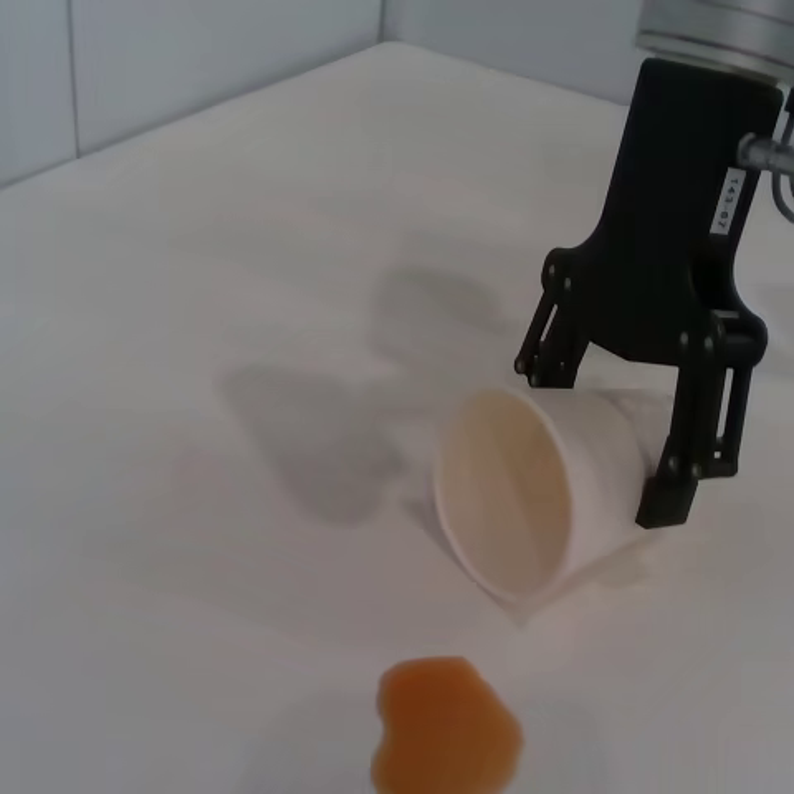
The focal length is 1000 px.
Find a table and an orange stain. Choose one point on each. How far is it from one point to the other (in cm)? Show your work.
Table: pixel (199, 548), depth: about 34.9 cm
Orange stain: pixel (442, 728), depth: about 30.5 cm
Offset across the image: about 9.9 cm
Depth offset = 34.9 - 30.5 = 4.4 cm
Total distance = sqrt(offset across the image^2 + depth offset^2) = sqrt(9.9^2 + 4.4^2) = 10.8 cm
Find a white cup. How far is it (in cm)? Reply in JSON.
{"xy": [531, 497], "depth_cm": 35.8}
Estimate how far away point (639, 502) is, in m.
0.352
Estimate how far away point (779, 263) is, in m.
0.644
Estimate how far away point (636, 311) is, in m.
0.342
